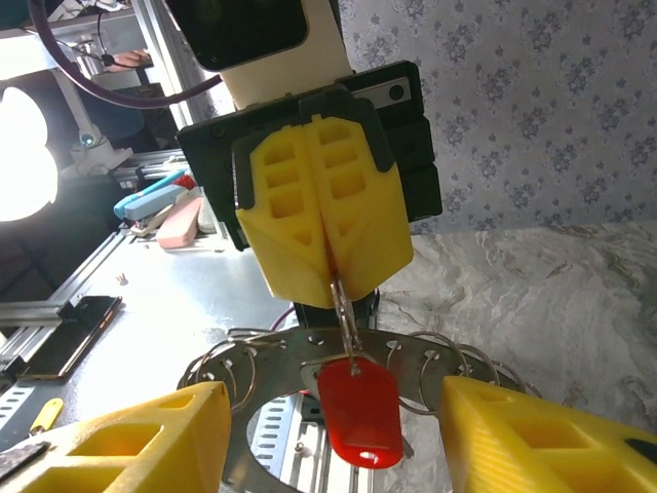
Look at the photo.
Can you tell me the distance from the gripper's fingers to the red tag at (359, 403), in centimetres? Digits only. 4.0
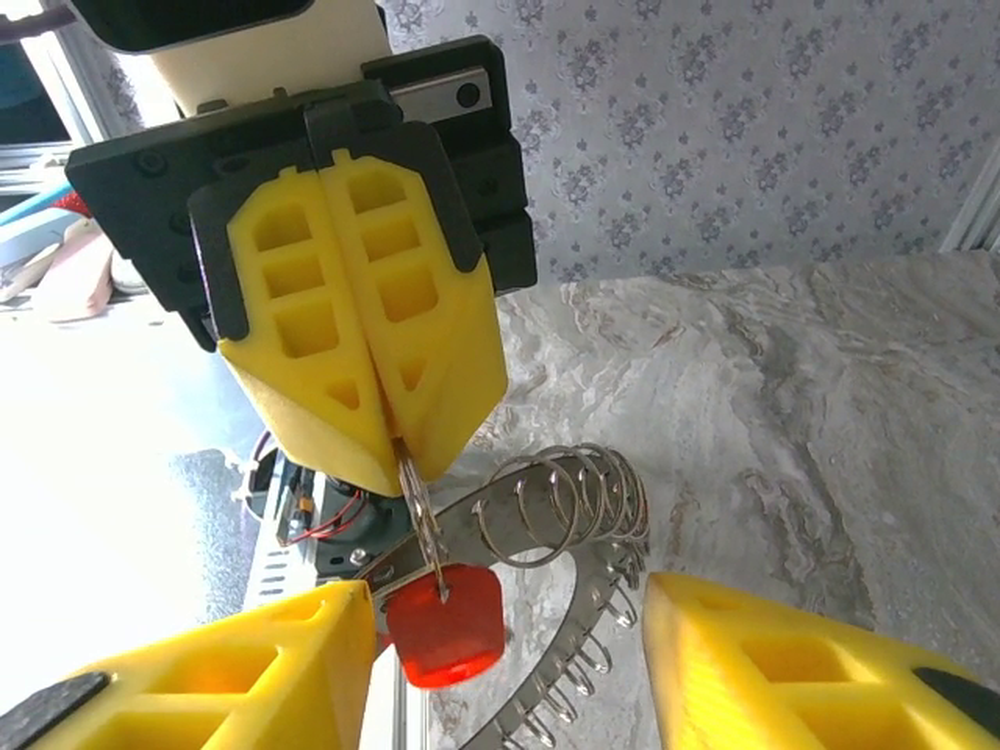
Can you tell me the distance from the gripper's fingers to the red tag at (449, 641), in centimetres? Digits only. 3.3
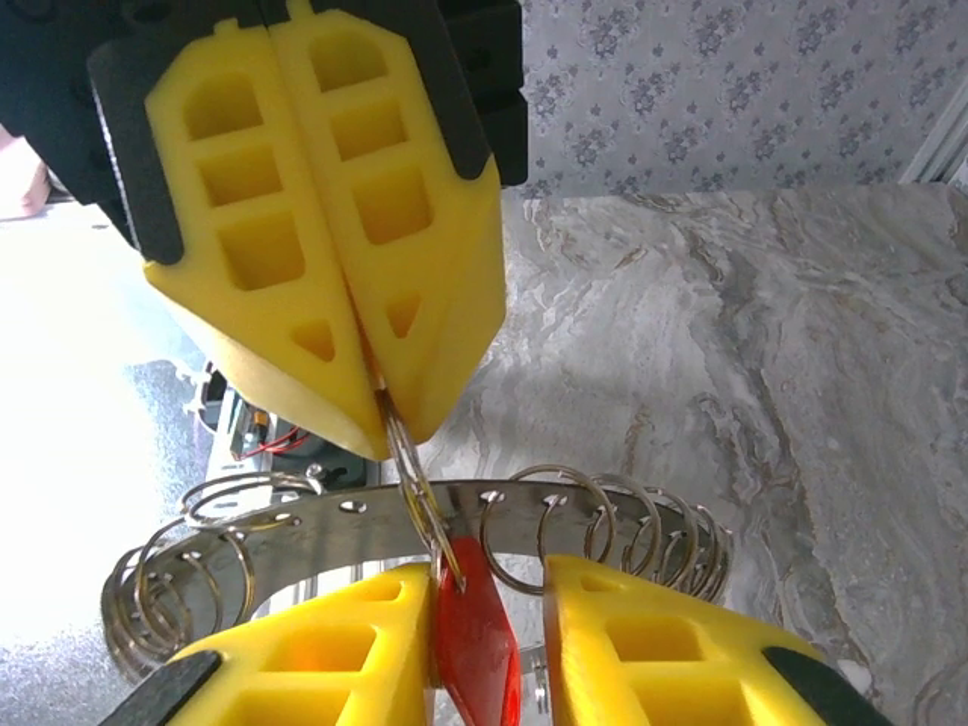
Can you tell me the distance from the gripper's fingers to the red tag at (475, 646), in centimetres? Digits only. 0.9
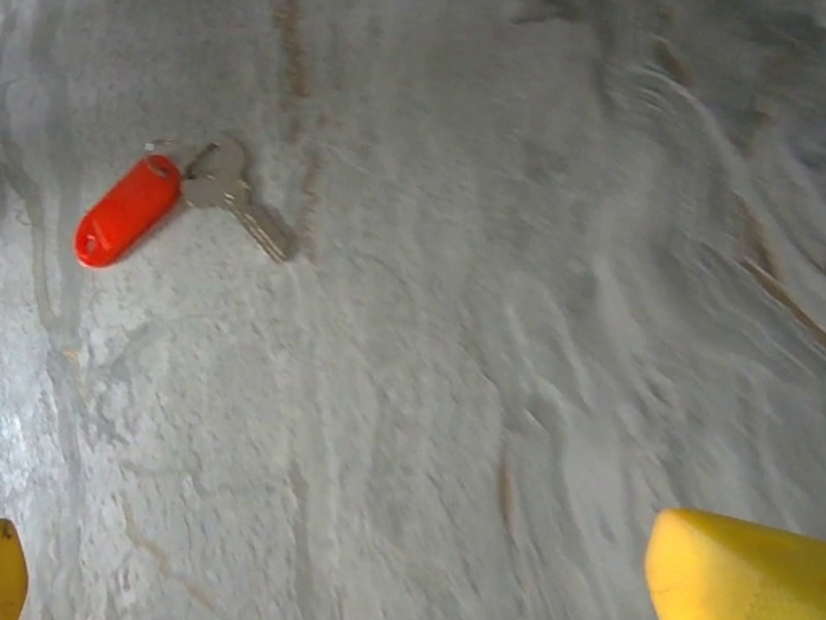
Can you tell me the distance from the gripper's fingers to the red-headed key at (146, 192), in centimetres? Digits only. 15.4
